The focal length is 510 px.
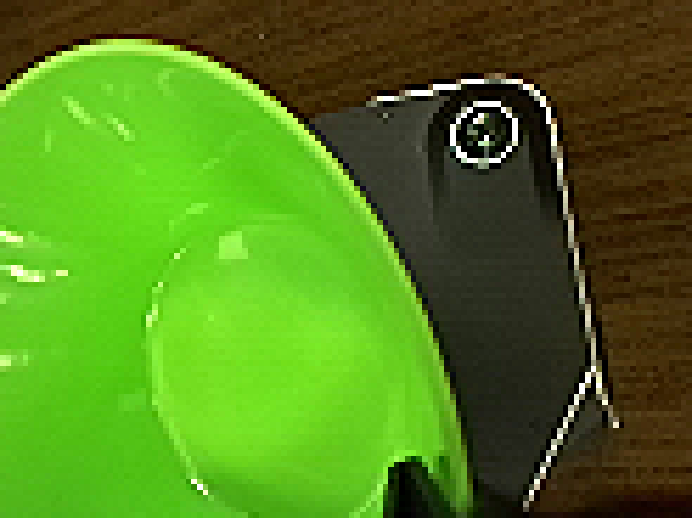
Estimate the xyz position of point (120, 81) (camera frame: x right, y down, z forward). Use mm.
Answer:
(-58, -46, 132)

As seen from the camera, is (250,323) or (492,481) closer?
(250,323)

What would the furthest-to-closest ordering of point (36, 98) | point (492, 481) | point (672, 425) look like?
point (672, 425), point (492, 481), point (36, 98)

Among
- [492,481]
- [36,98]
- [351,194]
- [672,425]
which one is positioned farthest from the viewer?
[672,425]

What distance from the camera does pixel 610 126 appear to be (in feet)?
2.042

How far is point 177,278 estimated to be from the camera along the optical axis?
0.180m

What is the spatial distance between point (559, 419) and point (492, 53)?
485mm

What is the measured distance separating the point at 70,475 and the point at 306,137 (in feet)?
0.472

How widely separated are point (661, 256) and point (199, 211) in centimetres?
61.4

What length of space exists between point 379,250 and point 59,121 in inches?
4.16

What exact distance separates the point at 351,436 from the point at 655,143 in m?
0.612

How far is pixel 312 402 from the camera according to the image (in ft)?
0.527

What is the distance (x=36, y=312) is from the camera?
0.172 m

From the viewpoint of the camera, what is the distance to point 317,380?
0.523ft

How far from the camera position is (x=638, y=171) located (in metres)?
0.613

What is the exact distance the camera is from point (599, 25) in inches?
24.48

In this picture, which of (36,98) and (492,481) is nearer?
(36,98)

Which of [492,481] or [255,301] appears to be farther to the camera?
[492,481]

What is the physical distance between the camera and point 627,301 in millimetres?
628

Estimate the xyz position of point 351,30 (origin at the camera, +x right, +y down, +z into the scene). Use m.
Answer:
(0.008, -0.304, 0.677)

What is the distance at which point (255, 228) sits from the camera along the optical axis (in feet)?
0.543

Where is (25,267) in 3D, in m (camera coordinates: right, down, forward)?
(-0.106, 0.003, 0.169)

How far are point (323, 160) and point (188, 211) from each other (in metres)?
0.081
